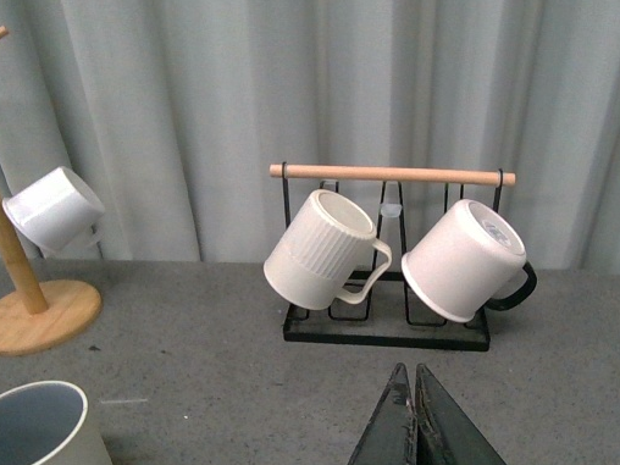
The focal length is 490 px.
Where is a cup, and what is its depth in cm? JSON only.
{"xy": [310, 266], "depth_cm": 46.1}
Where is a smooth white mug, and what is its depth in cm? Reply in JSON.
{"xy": [472, 252], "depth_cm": 43.1}
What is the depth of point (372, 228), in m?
0.480
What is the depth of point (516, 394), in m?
0.467
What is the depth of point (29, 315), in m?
0.558
